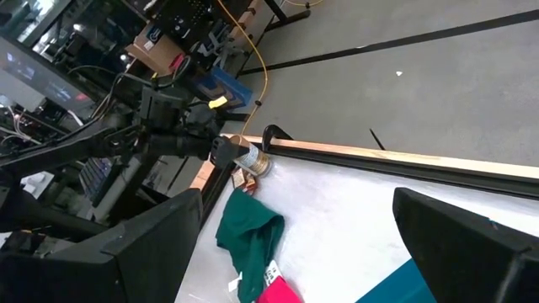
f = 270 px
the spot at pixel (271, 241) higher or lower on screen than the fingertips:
Lower
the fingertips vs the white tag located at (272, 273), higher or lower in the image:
Higher
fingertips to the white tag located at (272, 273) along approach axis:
30.1 centimetres
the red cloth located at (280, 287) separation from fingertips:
41.1 centimetres
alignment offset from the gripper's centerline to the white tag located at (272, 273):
Left by 1.6 centimetres, down by 33.4 centimetres
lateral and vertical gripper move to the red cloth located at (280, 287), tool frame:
Left by 0.3 centimetres, down by 32.1 centimetres
